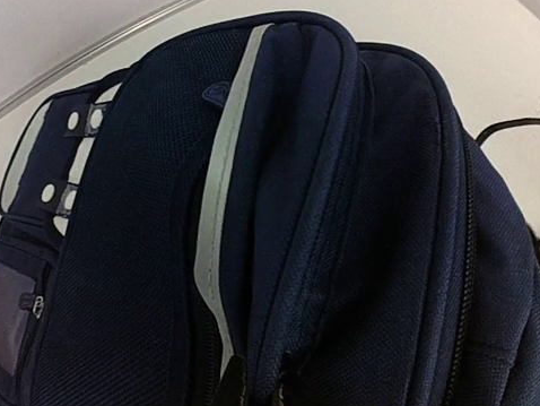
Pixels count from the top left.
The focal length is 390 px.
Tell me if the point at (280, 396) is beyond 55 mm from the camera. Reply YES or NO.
YES
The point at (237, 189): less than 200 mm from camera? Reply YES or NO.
YES
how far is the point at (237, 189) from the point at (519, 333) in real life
About 95 mm
